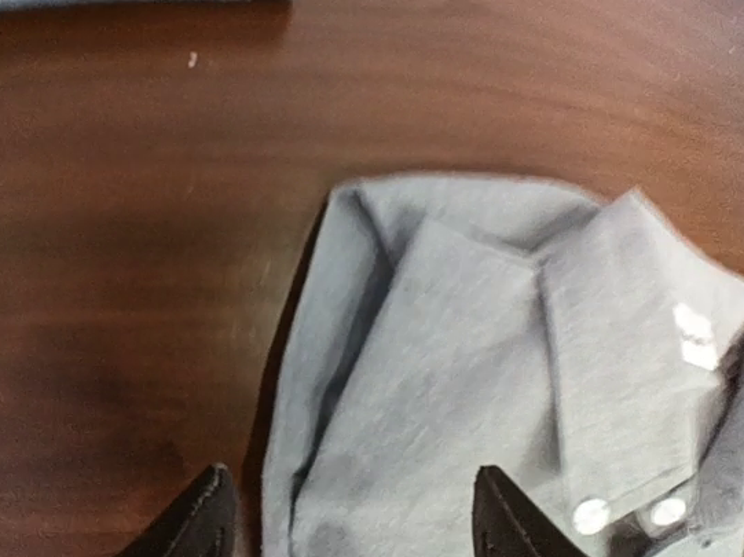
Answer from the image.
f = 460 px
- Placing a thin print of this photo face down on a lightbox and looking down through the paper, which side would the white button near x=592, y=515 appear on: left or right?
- Left.
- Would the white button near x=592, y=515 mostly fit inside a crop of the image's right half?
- Yes.
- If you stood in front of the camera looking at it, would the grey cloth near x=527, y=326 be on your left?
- Yes.
